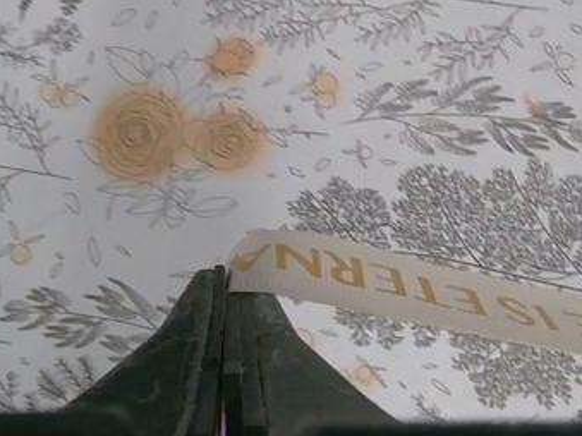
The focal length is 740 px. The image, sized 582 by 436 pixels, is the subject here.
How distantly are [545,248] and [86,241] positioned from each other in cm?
20.3

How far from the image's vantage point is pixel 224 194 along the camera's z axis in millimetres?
332

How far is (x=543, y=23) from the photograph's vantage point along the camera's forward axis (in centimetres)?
33.5

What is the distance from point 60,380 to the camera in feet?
1.073

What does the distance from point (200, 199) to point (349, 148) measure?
7.1 cm

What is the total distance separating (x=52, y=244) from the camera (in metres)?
0.333

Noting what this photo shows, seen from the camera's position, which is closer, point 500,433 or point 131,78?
point 500,433

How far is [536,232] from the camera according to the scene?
0.327m

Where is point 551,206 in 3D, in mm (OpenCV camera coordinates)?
(113, -5, 327)

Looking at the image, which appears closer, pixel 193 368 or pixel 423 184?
pixel 193 368

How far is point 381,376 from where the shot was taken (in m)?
0.323

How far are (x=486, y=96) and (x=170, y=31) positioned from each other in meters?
0.147

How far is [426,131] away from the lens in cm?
33.2

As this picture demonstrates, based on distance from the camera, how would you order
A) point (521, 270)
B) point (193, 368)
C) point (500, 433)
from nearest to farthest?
point (500, 433) → point (193, 368) → point (521, 270)

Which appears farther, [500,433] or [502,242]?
[502,242]

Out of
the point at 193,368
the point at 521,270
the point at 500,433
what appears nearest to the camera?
the point at 500,433

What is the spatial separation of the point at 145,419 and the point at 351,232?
0.256 meters

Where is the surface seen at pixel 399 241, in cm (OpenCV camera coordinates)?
(4.7, 1.0, 32.8)

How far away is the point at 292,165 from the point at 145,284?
85 millimetres

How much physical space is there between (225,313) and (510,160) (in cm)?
24.1

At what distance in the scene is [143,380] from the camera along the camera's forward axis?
0.089 meters

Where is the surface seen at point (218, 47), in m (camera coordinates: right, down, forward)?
(-0.034, -0.079, 0.339)

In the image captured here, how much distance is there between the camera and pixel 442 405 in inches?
12.64
